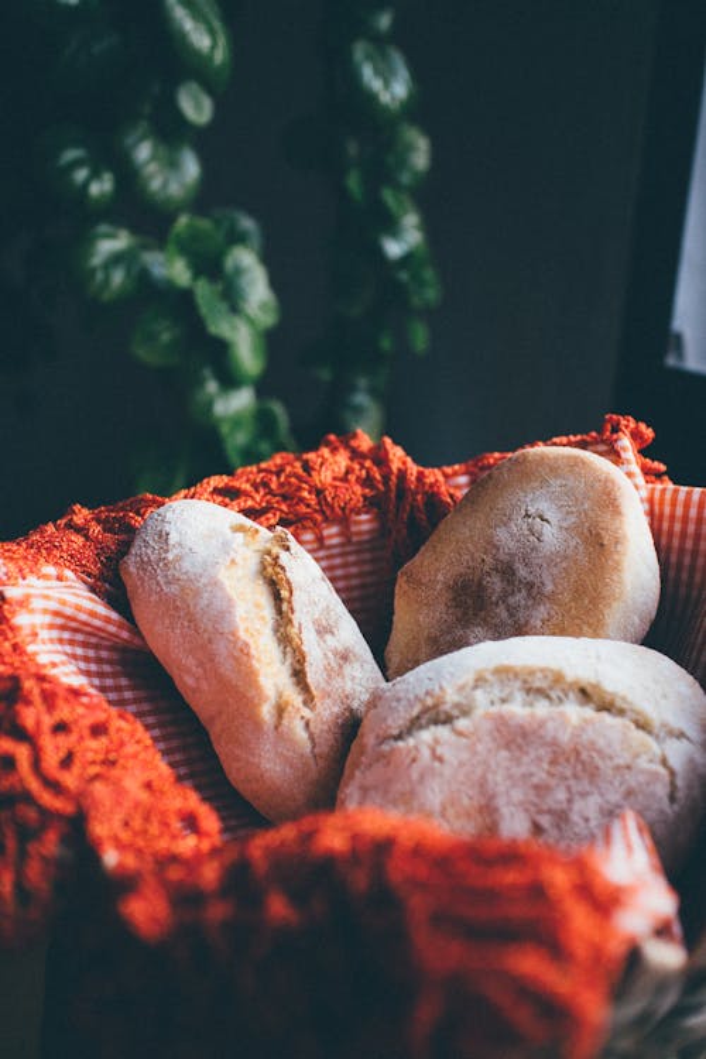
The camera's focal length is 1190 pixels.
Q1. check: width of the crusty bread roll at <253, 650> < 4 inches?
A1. Yep

